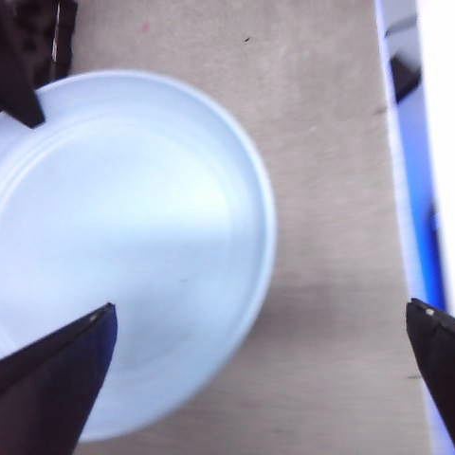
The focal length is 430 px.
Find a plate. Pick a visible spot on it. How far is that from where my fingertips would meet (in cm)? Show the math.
Where the fingertips would meet: pixel (262, 314), depth ≈ 13.3 cm
Plate: pixel (133, 203), depth ≈ 22.2 cm
Ahead = object depth - fingertip depth = 22.2 - 13.3 = 8.9 cm
Right of the fingertips ≈ -6.7 cm
Down from the fingertips ≈ -4.0 cm
Total distance = √(ahead² + right² + down²) = √(8.9² + (-6.7)² + (-4.0)²) = 11.8 cm
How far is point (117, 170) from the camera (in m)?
0.225
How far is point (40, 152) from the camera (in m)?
0.228
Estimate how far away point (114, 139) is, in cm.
22.6
